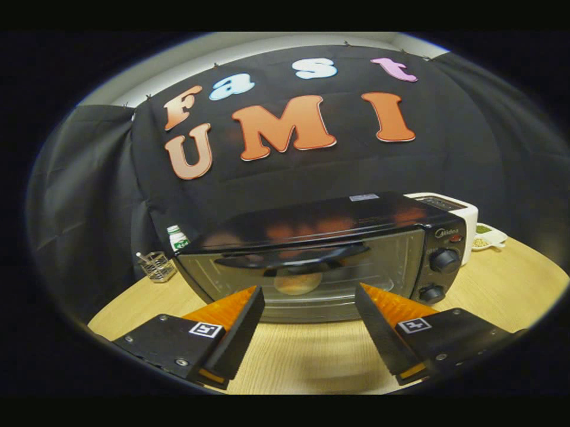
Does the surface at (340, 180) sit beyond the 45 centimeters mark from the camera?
Yes
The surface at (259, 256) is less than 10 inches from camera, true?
Yes
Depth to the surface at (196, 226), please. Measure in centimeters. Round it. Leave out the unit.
76
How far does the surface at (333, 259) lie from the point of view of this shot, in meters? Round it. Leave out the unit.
0.14
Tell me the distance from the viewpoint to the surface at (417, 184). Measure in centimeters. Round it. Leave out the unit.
58
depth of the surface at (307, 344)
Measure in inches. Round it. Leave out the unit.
7
